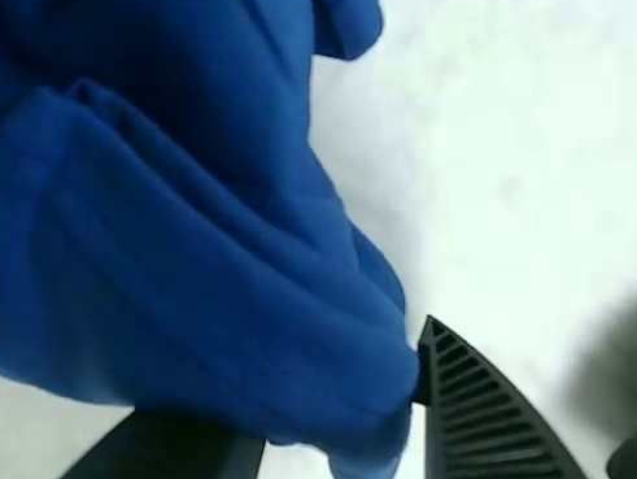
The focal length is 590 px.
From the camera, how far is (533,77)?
0.117 meters

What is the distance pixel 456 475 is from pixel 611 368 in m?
0.068

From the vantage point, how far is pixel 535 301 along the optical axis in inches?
5.02

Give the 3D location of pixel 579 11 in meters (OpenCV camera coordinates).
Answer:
(0.050, -0.044, 0.115)

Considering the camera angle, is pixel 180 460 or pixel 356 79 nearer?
pixel 180 460

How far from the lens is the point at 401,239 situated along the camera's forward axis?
0.122 m

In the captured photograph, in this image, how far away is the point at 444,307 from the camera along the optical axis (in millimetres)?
126

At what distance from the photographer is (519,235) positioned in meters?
0.124

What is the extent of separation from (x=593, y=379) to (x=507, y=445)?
0.056 metres

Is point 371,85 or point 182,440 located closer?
point 182,440

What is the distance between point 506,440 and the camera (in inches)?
3.54

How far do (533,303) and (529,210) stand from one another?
0.067 ft

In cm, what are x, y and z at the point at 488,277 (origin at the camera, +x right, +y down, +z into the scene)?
(3.6, 0.8, 12.5)

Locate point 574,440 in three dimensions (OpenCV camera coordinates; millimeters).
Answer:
(59, 46, 137)

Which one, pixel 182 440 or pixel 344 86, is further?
pixel 344 86

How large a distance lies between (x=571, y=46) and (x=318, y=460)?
0.334 ft

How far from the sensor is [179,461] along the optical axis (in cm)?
8.5

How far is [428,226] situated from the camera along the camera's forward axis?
0.401 feet

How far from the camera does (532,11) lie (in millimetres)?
114
